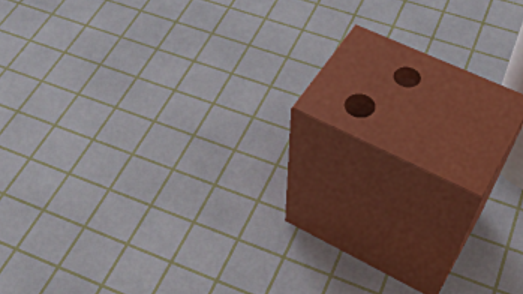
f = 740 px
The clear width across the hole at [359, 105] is 1 cm.
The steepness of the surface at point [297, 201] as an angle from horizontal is 90 degrees.
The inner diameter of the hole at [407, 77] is 1 cm.
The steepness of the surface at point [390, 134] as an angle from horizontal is 0 degrees.
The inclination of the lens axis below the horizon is 54 degrees.
